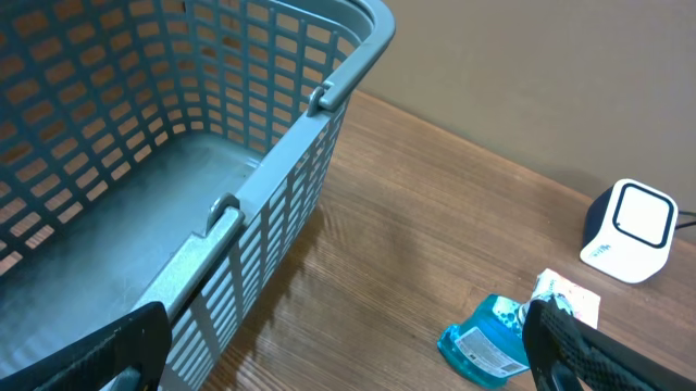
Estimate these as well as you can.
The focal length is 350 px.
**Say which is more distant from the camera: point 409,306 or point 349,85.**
point 409,306

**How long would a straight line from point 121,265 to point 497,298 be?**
40.0 cm

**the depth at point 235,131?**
50.1 cm

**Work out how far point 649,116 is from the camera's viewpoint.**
50.3 cm

